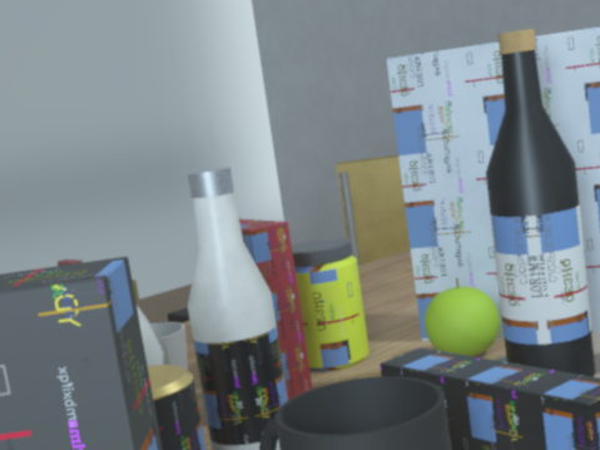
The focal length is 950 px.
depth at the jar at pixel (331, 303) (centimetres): 93.4
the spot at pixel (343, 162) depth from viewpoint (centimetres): 289.5
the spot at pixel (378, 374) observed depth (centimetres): 91.5
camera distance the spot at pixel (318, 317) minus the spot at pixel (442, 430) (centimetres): 45.3
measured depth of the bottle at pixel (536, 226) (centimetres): 77.8
